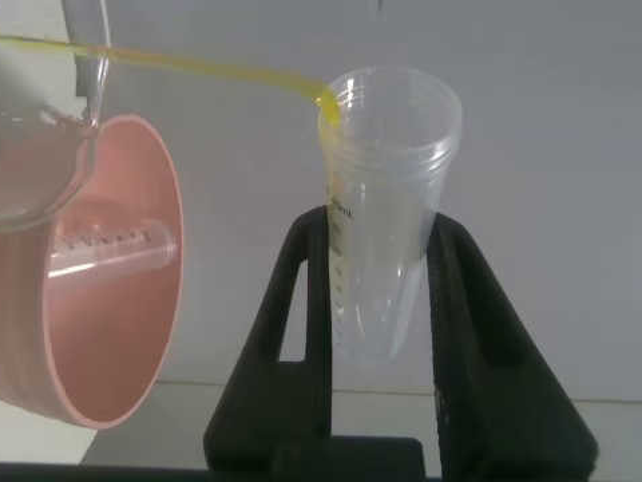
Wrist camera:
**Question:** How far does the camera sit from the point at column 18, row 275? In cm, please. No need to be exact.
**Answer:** Around 15 centimetres.

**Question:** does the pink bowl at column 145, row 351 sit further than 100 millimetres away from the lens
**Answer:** Yes.

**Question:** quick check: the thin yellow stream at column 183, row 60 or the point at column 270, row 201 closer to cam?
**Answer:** Pretty sure it's the thin yellow stream at column 183, row 60.

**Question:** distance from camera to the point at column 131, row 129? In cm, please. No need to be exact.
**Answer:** The depth is 22 centimetres.

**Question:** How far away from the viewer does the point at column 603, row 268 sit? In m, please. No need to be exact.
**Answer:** It's about 0.35 metres away.

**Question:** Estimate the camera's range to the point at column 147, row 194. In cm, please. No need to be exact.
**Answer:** 27 centimetres, roughly.

